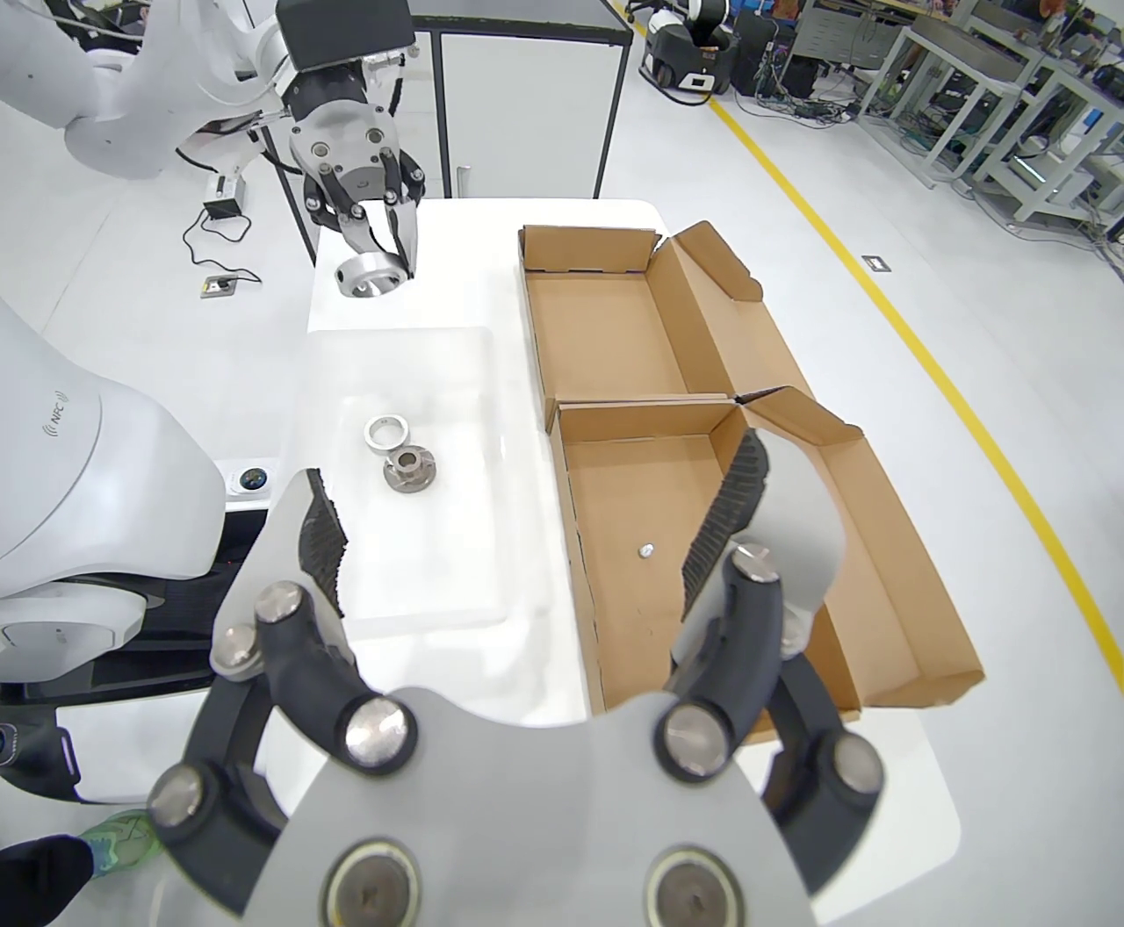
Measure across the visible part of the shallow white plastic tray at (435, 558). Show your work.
Real size ≈ 33.9 cm
Edge pixels: (390, 329), (424, 631)
Size in pixels = sqrt((424 - 390)^2 + (631 - 329)^2) = 304 px
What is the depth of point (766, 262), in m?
1.97
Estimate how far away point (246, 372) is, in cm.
139.3
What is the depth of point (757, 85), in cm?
303.4
